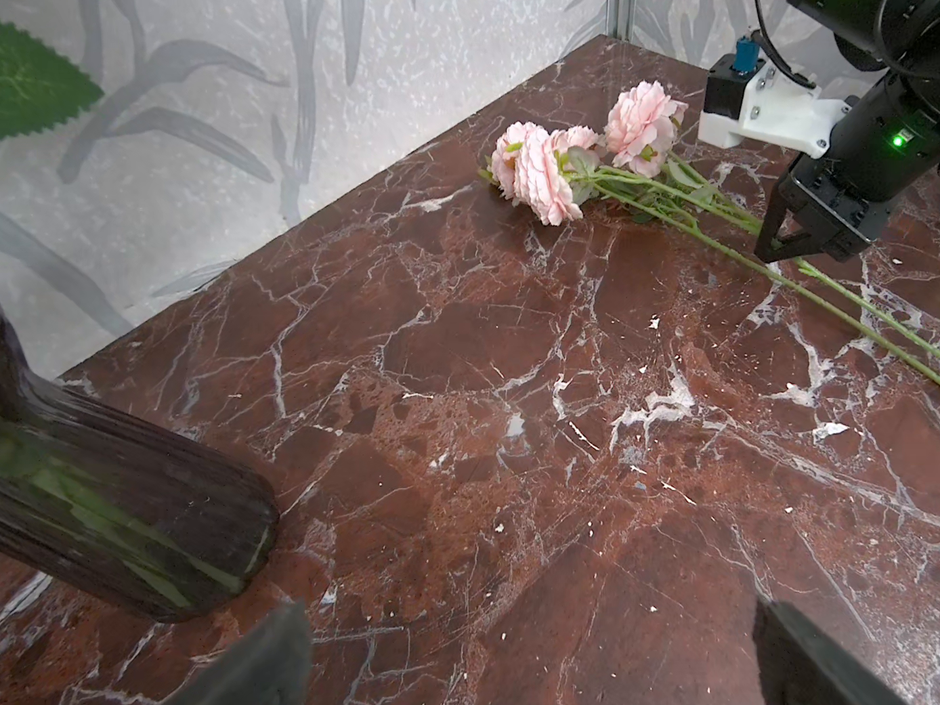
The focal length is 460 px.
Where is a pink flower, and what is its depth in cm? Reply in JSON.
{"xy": [645, 116], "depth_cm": 41.4}
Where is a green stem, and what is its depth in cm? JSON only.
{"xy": [691, 229], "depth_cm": 46.5}
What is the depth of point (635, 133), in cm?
41.8
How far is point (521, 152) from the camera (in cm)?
45.4
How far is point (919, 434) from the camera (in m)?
0.344
